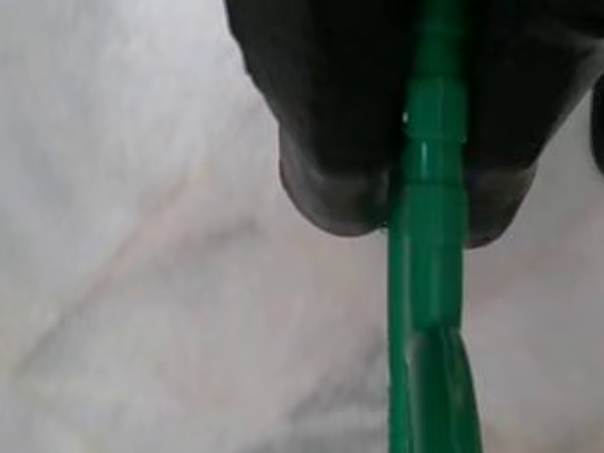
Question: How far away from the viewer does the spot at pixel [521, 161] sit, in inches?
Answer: 3.1 in

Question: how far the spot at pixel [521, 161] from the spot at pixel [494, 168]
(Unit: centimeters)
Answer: 0.4 cm

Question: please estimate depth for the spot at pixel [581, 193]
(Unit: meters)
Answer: 0.610 m

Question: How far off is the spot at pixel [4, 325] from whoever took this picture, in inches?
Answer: 25.8 in

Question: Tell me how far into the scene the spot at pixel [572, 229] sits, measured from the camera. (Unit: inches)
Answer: 24.1 in

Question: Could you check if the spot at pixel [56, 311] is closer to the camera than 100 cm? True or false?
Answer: true

